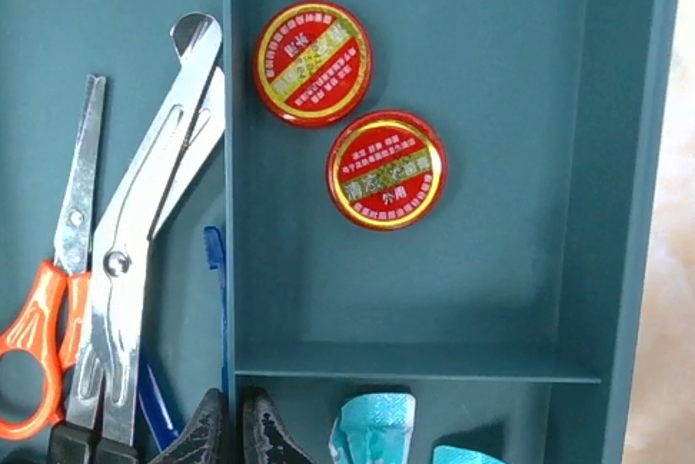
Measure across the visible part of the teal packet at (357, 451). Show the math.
True span ~ 1.9 cm
Edge pixels: (329, 448), (405, 458)
Apparent span = sqrt((405 - 329)**2 + (458 - 448)**2) = 77 px
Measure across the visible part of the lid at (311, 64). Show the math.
True span ~ 2.5 cm
Edge pixels: (253, 64), (371, 64)
Apparent span = 371 - 253 = 118 px
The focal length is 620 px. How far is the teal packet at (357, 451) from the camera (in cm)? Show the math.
Distance from the camera = focal length * true span / apparent span = 620 * 1.9 / 77 = 15.3 cm
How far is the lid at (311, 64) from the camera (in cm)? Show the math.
Distance from the camera = focal length * true span / apparent span = 620 * 2.5 / 118 = 13.1 cm
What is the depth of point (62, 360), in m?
0.150
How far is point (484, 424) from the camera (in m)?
0.154
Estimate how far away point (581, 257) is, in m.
0.139
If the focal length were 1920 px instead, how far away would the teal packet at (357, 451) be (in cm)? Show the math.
Distance from the camera = focal length * true span / apparent span = 1920 * 1.9 / 77 = 47.4 cm
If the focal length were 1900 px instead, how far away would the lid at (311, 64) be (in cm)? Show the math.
Distance from the camera = focal length * true span / apparent span = 1900 * 2.5 / 118 = 40.3 cm
